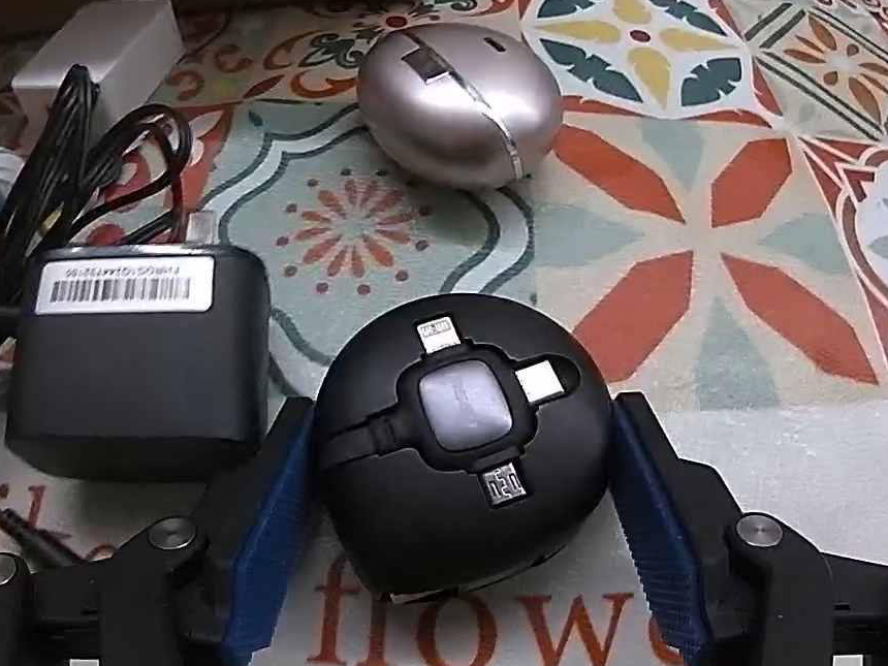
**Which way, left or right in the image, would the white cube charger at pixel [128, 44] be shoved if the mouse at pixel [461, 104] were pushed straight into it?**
left

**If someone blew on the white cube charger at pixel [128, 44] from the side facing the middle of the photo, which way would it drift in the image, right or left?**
left

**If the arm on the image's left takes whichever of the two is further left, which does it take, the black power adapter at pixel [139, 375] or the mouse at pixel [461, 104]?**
the black power adapter

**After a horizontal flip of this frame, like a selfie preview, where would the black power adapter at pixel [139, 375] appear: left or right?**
right

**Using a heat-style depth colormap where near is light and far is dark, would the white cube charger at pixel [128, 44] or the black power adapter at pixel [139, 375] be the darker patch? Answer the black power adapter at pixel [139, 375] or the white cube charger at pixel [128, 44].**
the white cube charger

